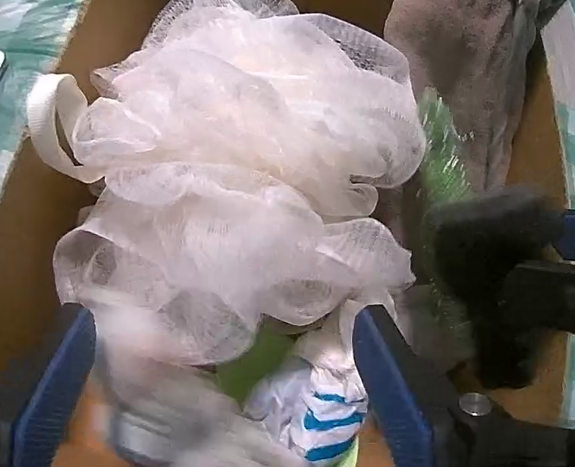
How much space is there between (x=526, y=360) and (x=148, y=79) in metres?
0.164

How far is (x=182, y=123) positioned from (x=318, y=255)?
2.61 inches

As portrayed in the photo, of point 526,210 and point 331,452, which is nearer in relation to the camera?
point 526,210

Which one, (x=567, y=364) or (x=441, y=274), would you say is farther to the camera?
(x=567, y=364)

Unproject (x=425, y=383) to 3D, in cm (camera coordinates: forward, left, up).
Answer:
(9.0, -2.9, -3.1)

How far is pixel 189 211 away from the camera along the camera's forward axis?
148 mm

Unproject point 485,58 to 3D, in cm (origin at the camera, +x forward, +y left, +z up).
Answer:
(21.2, -10.4, 8.6)

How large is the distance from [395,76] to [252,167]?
0.278 ft

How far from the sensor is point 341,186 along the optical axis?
0.563ft

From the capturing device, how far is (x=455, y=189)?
17.6 cm

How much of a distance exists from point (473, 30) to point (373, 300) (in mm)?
141

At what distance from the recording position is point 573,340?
30.5cm

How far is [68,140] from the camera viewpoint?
0.481 feet

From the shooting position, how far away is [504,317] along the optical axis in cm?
13.1

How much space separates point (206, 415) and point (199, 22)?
156mm

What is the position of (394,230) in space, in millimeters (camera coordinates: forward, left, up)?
(200, -47, 1)

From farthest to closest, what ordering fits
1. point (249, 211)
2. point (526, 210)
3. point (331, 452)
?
point (331, 452)
point (249, 211)
point (526, 210)

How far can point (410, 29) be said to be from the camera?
0.212 metres

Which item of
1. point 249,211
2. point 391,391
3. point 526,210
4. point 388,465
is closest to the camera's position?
point 391,391

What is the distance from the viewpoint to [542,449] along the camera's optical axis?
71 mm

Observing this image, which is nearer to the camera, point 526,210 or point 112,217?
point 526,210

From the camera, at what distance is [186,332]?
152 millimetres
